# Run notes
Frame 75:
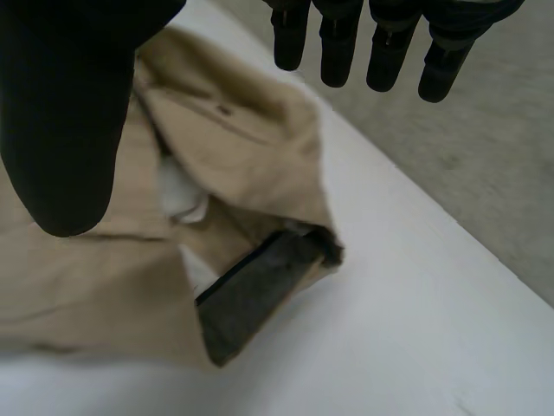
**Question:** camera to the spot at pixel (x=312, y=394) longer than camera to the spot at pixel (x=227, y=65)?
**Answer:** No.

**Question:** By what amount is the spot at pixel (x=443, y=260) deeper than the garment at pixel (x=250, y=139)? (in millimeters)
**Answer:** Roughly 171 mm.

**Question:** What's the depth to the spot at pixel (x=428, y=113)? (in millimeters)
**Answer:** Roughly 627 mm.

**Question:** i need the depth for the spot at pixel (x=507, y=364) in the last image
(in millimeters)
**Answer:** Roughly 372 mm.

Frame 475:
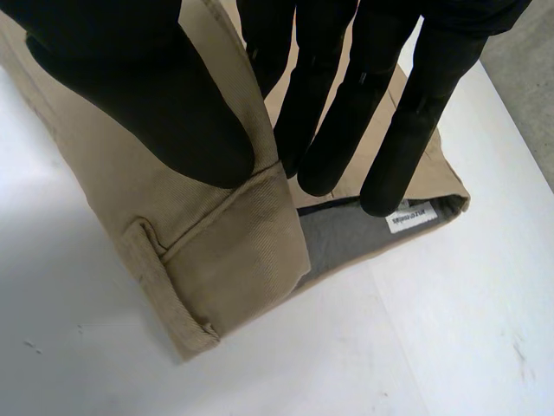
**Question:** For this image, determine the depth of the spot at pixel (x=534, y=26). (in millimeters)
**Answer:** Roughly 583 mm.

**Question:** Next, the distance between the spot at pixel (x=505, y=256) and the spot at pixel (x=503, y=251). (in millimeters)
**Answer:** Roughly 5 mm.

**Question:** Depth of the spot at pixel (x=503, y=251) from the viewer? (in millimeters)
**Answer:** Roughly 383 mm.

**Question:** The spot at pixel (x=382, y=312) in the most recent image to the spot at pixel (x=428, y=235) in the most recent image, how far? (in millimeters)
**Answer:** Roughly 108 mm.

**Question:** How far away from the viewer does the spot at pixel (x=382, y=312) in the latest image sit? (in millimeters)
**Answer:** Roughly 238 mm.

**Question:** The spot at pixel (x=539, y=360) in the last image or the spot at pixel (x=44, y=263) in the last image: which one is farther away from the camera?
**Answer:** The spot at pixel (x=539, y=360) in the last image.

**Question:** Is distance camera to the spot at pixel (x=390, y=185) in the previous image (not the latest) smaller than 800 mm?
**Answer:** Yes.

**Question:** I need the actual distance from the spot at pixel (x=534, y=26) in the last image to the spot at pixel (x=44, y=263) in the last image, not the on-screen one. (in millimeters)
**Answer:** Roughly 776 mm.

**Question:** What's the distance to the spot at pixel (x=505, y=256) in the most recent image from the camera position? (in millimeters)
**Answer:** Roughly 382 mm.

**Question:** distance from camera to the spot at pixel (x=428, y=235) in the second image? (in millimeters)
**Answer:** Roughly 310 mm.

